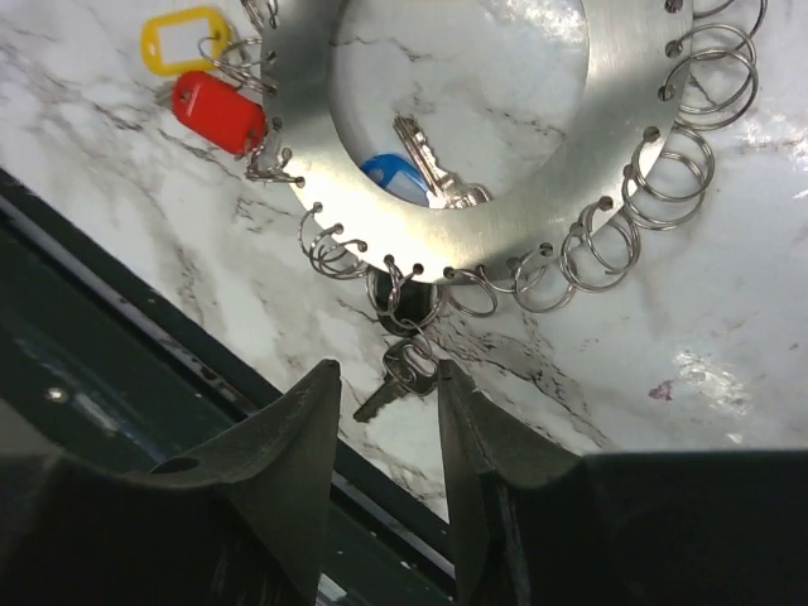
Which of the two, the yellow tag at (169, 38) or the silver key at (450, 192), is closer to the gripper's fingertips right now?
silver key
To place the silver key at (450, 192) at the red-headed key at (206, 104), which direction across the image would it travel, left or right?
left
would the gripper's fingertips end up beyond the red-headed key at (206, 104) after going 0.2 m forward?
yes
